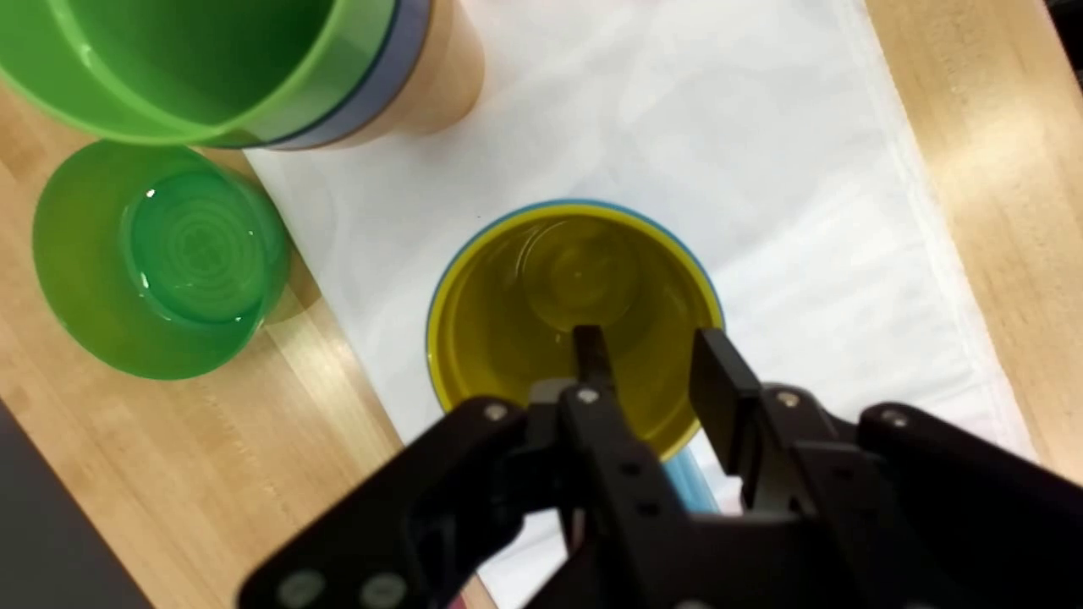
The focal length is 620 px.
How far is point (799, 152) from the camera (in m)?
0.31
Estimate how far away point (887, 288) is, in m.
0.32
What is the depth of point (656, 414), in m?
0.20
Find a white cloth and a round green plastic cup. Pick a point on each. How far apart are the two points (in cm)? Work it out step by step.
White cloth: at (697, 111), depth ≈ 31.0 cm
Round green plastic cup: at (159, 233), depth ≈ 34.7 cm
Difference across the image ≈ 29.7 cm
Depth difference = 34.7 - 31.0 = 3.7 cm
Distance = √(difference across the image² + depth difference²) = √(29.7² + 3.7²) = 29.9 cm
